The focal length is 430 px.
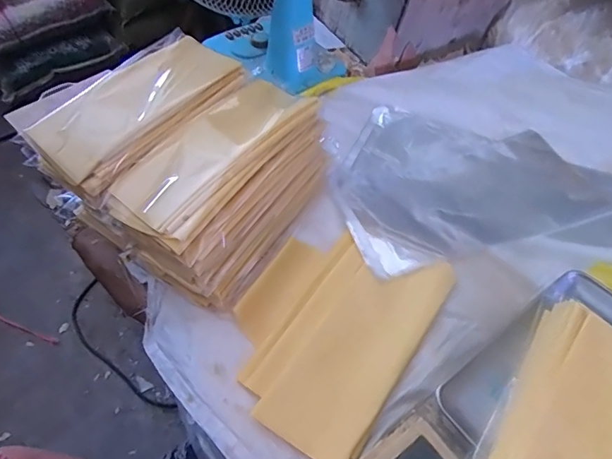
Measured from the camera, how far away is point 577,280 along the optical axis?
479mm

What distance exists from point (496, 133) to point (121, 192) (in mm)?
613

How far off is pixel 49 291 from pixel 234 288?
2.684 ft

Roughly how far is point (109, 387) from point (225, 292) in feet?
1.99

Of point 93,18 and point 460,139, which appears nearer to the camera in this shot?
point 460,139

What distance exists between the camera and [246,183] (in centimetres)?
52.4

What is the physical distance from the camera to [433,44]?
2.933 ft

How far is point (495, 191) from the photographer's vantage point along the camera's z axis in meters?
0.68

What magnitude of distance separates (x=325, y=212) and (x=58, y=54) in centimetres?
138.6

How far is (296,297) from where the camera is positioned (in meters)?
0.55

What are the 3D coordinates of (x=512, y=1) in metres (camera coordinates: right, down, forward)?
(0.404, -0.449, 0.883)

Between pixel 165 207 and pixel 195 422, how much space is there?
0.24 meters

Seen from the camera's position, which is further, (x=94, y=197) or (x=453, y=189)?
(x=453, y=189)

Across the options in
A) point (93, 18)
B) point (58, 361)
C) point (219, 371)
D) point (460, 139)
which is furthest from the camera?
point (93, 18)

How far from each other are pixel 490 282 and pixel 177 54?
53.0 cm

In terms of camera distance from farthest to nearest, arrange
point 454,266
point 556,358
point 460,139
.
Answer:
1. point 460,139
2. point 454,266
3. point 556,358

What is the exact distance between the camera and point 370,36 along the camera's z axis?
2.971 feet

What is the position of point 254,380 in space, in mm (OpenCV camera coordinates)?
(-59, 172, 486)

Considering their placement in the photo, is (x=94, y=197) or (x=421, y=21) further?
(x=421, y=21)

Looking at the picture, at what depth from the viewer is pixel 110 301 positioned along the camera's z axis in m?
1.05

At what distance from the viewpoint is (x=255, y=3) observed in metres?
0.82

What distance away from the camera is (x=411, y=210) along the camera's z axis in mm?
633

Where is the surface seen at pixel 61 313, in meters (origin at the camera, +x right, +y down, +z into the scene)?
(-0.608, 0.210, 1.025)
